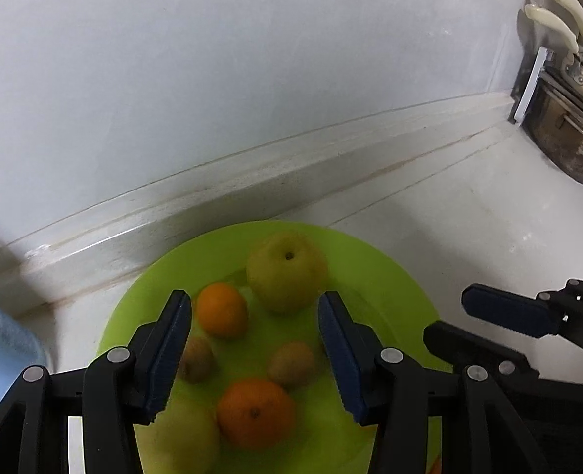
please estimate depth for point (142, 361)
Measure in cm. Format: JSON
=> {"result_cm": 7.0}
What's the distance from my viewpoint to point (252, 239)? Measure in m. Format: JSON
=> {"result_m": 0.213}
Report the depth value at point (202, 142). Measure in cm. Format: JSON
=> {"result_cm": 18.2}
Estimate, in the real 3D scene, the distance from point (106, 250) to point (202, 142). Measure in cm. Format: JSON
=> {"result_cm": 9.9}
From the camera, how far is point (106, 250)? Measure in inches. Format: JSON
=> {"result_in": 7.1}
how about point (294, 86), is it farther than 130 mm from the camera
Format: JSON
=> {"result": true}
